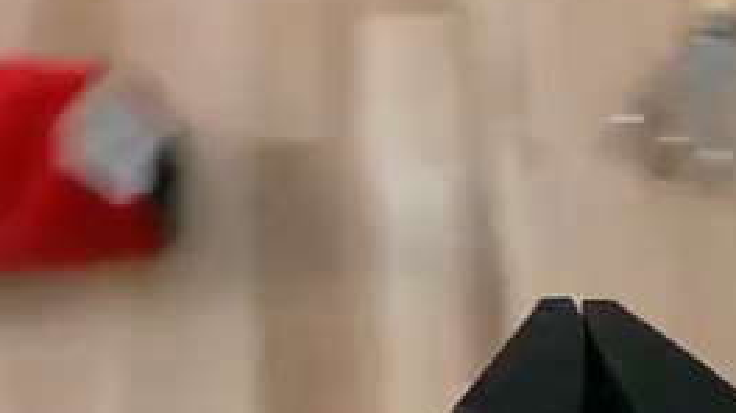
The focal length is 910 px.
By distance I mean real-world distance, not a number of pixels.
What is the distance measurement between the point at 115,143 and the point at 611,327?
0.723 ft

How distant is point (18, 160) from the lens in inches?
11.04

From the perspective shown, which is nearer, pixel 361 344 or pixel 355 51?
pixel 361 344

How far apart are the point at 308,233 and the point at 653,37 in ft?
0.514

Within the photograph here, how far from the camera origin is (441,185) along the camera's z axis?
0.331 meters

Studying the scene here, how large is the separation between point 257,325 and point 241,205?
0.143 feet

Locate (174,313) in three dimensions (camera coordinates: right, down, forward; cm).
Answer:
(-6.4, 3.6, 31.9)

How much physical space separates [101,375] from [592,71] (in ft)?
0.682

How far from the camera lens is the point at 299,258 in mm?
324

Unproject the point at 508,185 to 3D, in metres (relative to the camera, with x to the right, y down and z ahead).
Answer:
(0.053, -0.008, 0.331)

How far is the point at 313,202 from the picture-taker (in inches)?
12.99

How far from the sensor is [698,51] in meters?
0.347

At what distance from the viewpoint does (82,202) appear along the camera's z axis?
286mm

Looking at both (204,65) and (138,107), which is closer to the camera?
(138,107)

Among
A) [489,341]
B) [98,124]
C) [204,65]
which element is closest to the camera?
[98,124]

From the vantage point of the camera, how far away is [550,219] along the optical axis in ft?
1.071

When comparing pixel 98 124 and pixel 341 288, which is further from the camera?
pixel 341 288

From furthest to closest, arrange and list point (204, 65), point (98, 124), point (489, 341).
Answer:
point (204, 65)
point (489, 341)
point (98, 124)

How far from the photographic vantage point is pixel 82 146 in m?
0.281

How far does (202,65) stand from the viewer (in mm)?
347

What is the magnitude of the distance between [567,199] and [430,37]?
0.083 meters

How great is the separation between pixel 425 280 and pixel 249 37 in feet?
0.377

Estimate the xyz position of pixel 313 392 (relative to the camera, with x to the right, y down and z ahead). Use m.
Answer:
(-0.017, 0.062, 0.309)
